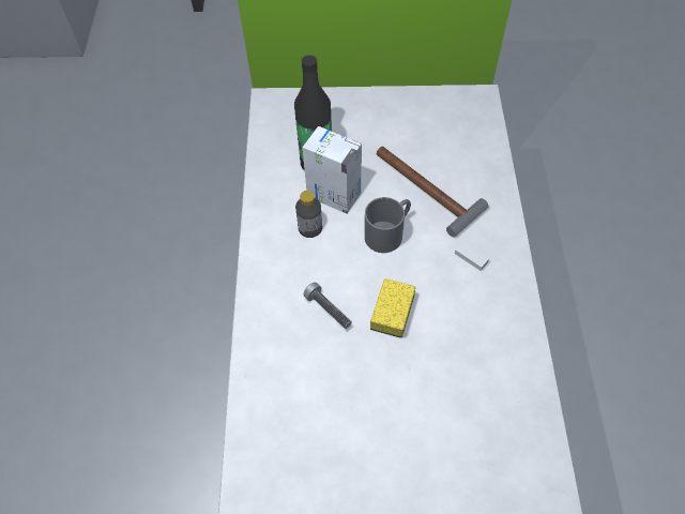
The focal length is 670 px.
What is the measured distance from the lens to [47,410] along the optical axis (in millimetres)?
2024

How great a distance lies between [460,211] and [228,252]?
3.550 ft

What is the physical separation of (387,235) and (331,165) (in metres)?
0.181

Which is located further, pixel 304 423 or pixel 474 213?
pixel 474 213

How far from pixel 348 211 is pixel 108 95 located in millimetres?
1652

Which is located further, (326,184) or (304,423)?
(326,184)

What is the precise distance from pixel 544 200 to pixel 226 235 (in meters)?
1.139

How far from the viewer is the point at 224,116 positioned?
2.651 meters

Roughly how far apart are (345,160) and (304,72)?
0.612 ft

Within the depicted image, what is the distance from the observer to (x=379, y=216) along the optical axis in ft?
4.735

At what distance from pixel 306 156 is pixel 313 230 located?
0.156 meters

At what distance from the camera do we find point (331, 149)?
135.9 centimetres

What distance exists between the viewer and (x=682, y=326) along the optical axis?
2.132 m

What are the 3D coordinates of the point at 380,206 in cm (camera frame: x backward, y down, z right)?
(-141.1, -10.7, 8.0)

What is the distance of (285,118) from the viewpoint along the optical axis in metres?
1.631

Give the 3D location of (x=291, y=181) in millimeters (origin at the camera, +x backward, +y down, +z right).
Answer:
(-1527, -171, -115)

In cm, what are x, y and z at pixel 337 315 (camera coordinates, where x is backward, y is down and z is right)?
(-131.3, 11.4, -0.9)

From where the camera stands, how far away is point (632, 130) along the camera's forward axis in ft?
8.479

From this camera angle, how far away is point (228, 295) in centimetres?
222.3

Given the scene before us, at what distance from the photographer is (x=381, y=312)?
1302mm
